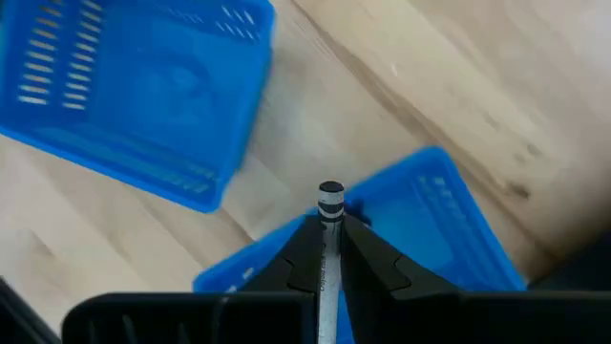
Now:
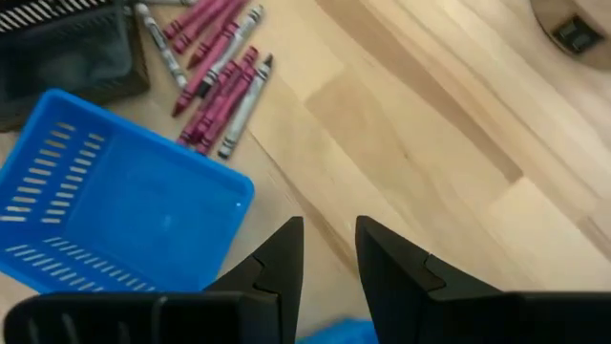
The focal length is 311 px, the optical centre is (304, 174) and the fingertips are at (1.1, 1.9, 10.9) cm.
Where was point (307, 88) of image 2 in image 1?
out of view
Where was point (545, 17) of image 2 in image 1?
out of view
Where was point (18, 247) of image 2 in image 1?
[44, 129]
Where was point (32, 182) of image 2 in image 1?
[40, 59]
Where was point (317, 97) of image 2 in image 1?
out of view
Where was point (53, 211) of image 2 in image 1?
[73, 96]
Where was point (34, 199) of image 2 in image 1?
[47, 79]
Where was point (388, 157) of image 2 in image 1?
out of view
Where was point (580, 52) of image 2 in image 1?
out of view
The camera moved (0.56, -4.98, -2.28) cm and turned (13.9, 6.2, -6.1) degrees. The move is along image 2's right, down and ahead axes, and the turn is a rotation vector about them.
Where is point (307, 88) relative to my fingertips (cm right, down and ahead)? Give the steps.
In image 1: out of view, so can't triangulate
Estimated depth ≈ 24.8 cm
Right of the camera = (x − centre x) × depth ÷ focal length = (307 − 304) × 24.8 ÷ 311 = 0.2 cm
Down from the camera = (y − centre y) × depth ÷ focal length = (88 − 174) × 24.8 ÷ 311 = -6.9 cm
From the fingertips = (right, down, depth) − fingertips = (0.2, -6.9, 24.8) − (1.1, 1.9, 10.9) = (-0.9, -8.8, 13.9) cm
If I closed now, would that point be between the fingertips? no
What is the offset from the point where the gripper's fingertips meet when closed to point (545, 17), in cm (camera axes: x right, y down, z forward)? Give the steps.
In image 1: out of view, so can't triangulate
Estimated depth ≈ 23.8 cm
Right of the camera ≈ 18.7 cm
Down from the camera ≈ -12.2 cm
From the fingertips = (right, down, depth) − fingertips = (18.7, -12.2, 23.8) − (1.1, 1.9, 10.9) = (17.6, -14.1, 12.9) cm
If I closed now, would that point be between the fingertips? no
